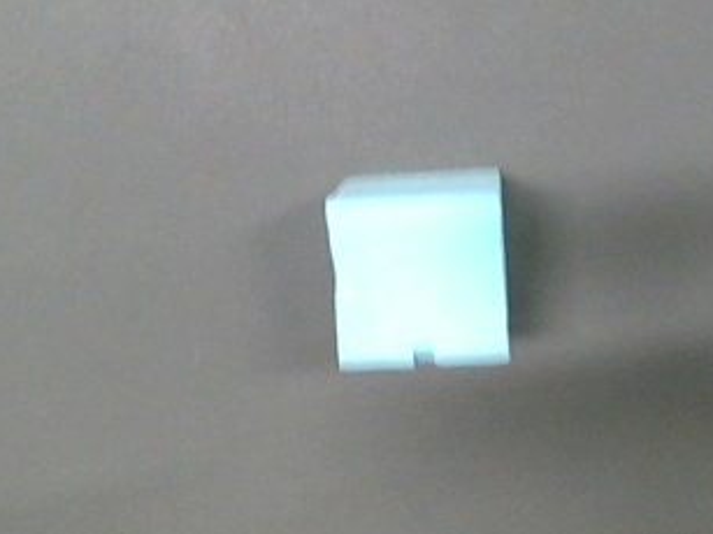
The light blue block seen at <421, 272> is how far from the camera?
12.5 inches

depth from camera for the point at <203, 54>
14.5 inches

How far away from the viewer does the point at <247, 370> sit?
15.4 inches

